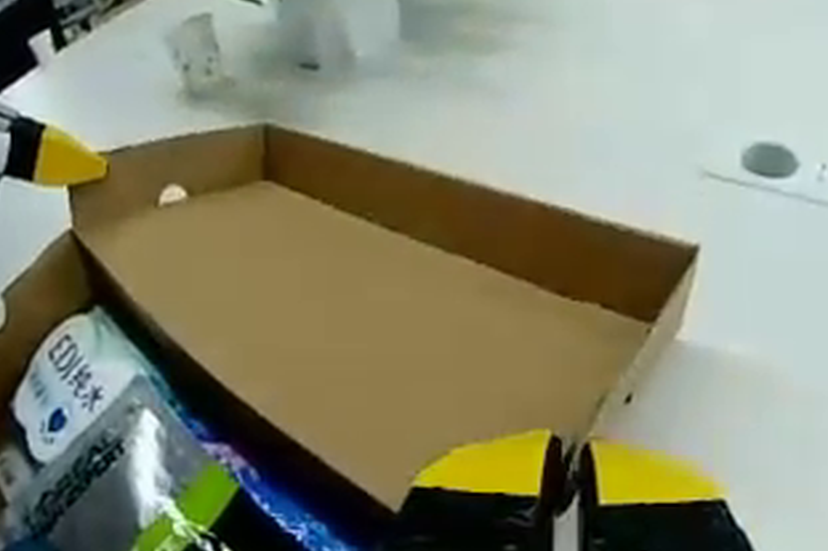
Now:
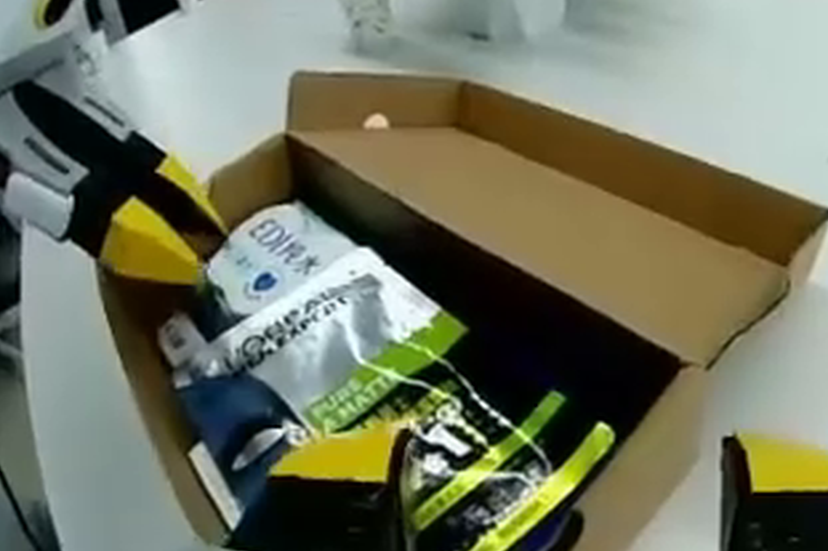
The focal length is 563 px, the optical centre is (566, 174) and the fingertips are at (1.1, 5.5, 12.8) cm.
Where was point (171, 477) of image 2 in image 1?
out of view
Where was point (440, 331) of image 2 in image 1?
[212, 489]
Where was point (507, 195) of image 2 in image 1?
[319, 268]
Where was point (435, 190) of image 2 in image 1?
[230, 278]
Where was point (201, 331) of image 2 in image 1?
[28, 466]
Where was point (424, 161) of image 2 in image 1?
[223, 237]
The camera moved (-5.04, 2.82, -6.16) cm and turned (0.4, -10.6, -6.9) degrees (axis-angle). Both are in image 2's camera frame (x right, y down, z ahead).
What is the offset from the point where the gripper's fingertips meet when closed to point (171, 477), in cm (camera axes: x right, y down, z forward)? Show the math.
Same point in image 1: out of view, so can't triangulate
Depth ≈ 13.9 cm
Right of the camera ≈ -13.8 cm
Down from the camera ≈ 10.6 cm
Offset = (right, down, depth) - fingertips = (-13.8, 10.6, 13.9) - (1.1, 5.5, 12.8) = (-14.9, 5.1, 1.1) cm
If I closed now, would that point be between the fingertips? no
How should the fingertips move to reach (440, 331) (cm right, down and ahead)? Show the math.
Same point in image 1: (212, 489)
Lens distortion: too large to triangulate
Depth ≈ 22.1 cm
Right of the camera ≈ -5.2 cm
Down from the camera ≈ 6.5 cm
Offset = (right, down, depth) - fingertips = (-5.2, 6.5, 22.1) - (1.1, 5.5, 12.8) = (-6.3, 1.0, 9.3) cm
If I closed now, would that point be between the fingertips? no
